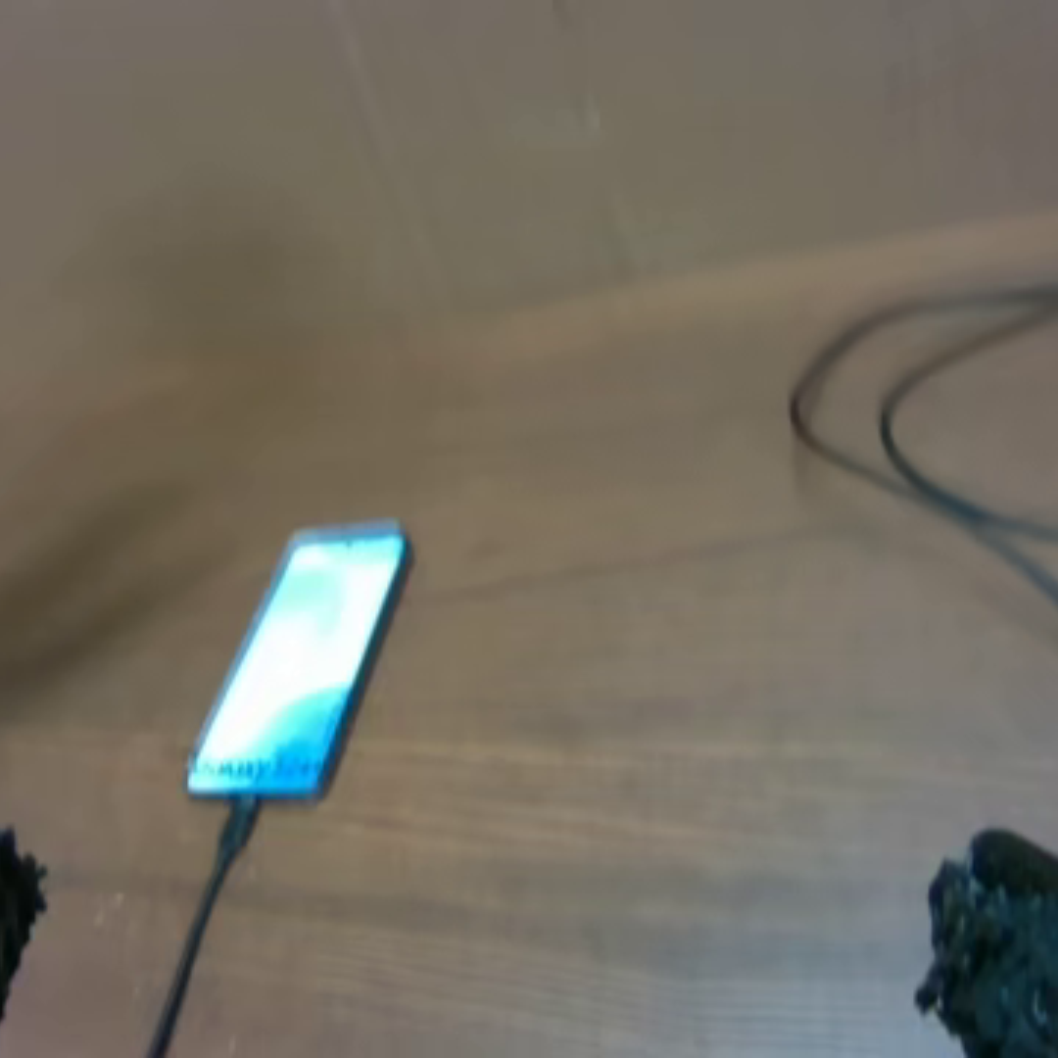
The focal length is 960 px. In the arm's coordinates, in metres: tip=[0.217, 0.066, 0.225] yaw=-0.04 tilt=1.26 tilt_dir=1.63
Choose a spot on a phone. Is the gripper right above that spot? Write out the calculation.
Phone: at (265, 753)
Where the gripper would land: below the image
Error right in the image ≈ -0.188 m
Error up in the image ≈ 0.200 m
Image right, in the arm's axes = (cos(yaw), sin(yaw)) = (cos(-0.04), sin(-0.04)) = (0.999, -0.040)
Image up, in the arm's axes = (-sin(yaw), cos(yaw)) = (0.040, 0.999)
Move = error right × image right + error up × image up = -0.188 × (0.999, -0.040) + 0.200 × (0.040, 0.999) = (-0.180, 0.207) m
Target = tip + move = (0.217, 0.066) + (-0.180, 0.207) = (0.037, 0.273) m
Length of the move = √((-0.180)² + 0.207²) = 0.274 m
Lined up (within 0.02 m)? 0.274 ≥ 0.02, so no
